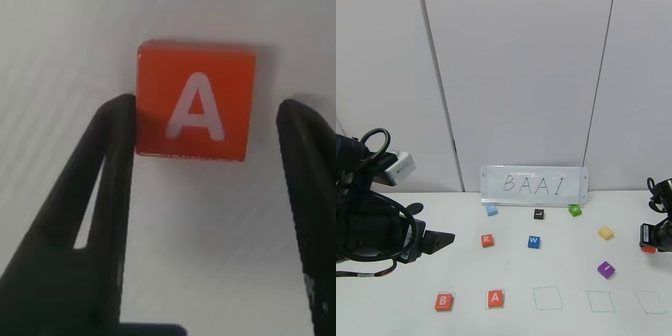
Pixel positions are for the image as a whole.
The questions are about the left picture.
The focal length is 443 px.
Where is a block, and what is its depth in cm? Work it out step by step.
Position in the image: (198, 98)
Endpoints: (137, 96), (250, 103)
Span in the image = sqrt((250 - 137)**2 + (103 - 96)**2) = 113 px
Physical span ~ 3.0 cm
Depth = focal length * physical span / span in the image = 443 * 3.0 / 113 = 11.8 cm
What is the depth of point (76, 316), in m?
0.08
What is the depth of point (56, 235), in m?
0.10
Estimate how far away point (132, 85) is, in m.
0.13
